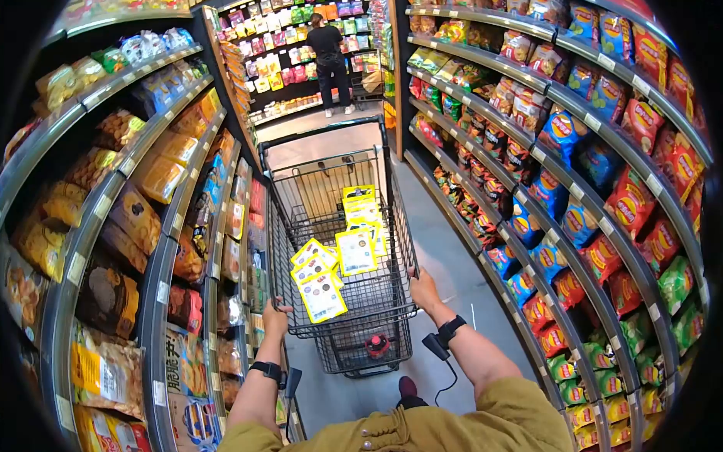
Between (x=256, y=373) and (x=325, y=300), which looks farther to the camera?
(x=325, y=300)

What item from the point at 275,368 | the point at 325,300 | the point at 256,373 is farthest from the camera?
the point at 325,300

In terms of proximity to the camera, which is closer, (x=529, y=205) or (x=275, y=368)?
(x=275, y=368)

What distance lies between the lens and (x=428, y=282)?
1.687 ft

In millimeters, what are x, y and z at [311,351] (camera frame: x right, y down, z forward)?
(-303, 765, 1287)

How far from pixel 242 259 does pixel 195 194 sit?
0.463m

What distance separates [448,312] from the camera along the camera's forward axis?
442 mm

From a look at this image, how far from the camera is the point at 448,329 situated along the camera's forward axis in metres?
0.416

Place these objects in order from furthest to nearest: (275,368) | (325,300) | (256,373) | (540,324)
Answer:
(540,324), (325,300), (275,368), (256,373)

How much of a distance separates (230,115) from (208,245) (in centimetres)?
124.2

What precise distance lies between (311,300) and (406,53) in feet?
5.878

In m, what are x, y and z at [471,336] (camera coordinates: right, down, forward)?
(0.196, 0.197, 0.357)

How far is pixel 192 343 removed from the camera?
0.573 meters

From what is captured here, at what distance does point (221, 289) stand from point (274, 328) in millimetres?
798

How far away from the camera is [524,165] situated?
0.930 m

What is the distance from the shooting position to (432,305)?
0.461 m

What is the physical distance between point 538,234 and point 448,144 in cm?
121.6

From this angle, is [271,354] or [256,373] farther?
[271,354]

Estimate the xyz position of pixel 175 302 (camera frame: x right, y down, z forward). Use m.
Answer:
(-0.638, 0.266, 0.598)

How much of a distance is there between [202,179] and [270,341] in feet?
3.863

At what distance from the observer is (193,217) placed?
93.5 centimetres

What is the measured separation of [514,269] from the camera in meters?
1.203

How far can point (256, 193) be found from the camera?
1.771m
